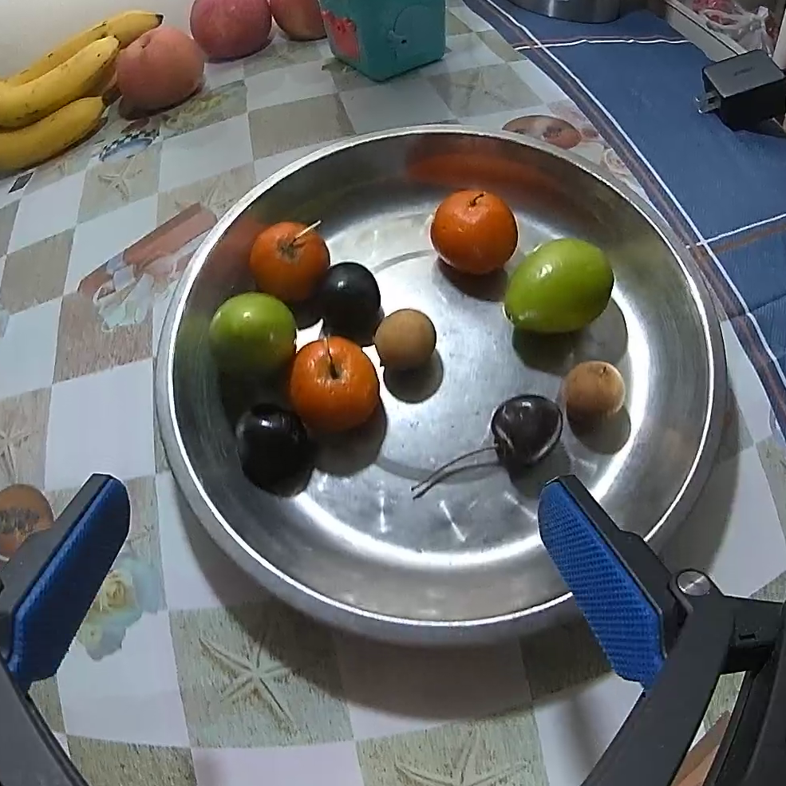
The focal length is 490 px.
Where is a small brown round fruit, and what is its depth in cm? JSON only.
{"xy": [405, 336], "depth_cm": 19.1}
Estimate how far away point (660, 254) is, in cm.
18.1
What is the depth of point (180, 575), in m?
0.179
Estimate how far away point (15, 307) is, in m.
0.277
